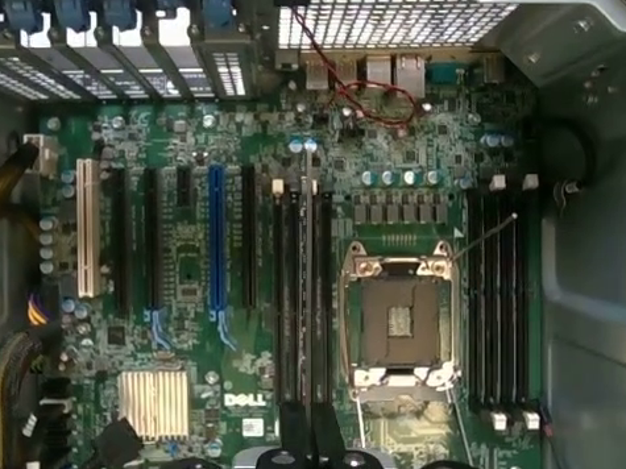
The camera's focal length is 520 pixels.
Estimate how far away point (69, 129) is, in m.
0.336
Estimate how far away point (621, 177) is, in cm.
25.7
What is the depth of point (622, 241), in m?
0.259
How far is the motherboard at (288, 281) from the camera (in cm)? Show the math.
Real size ≈ 31.3 cm
Endpoints: (48, 288), (538, 275)
Size in pixels = √((538 − 48)² + (288 − 275)²) = 490 px
Depth = focal length × real size / size in pixels = 520 × 31.3 / 490 = 33.2 cm
